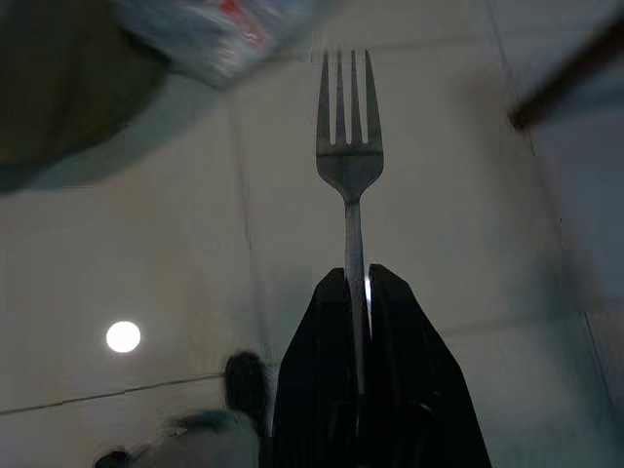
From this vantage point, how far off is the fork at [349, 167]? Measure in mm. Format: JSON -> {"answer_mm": 134}
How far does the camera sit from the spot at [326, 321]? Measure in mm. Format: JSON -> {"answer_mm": 81}
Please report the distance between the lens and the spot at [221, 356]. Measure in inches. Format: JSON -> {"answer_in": 26.6}
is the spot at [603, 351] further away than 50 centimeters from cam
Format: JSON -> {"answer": true}
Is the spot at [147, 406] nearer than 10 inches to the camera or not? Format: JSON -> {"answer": false}
